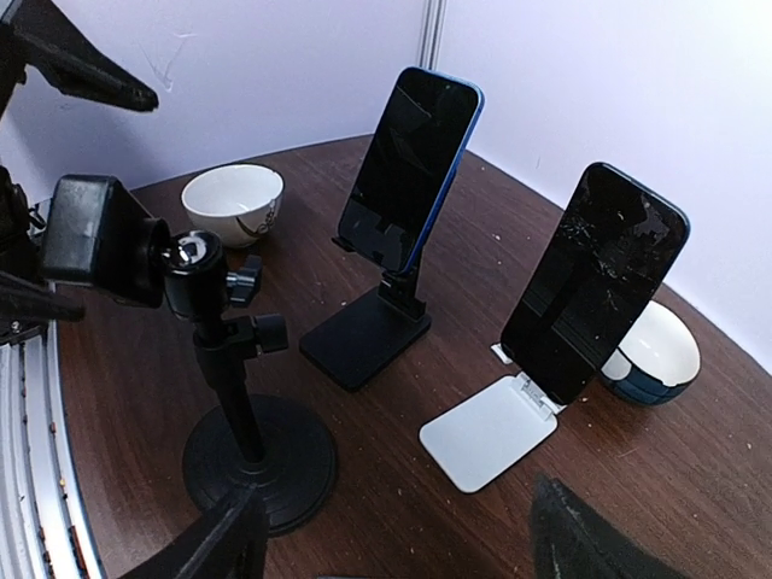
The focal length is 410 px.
When the cracked phone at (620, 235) is dragged toward the photo's centre, which side of it trails, left or right? Format: JSON Answer: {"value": "right"}
If this image were split down the middle into two tiles, which tile would lack the cracked phone, right or left? Format: JSON Answer: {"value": "left"}
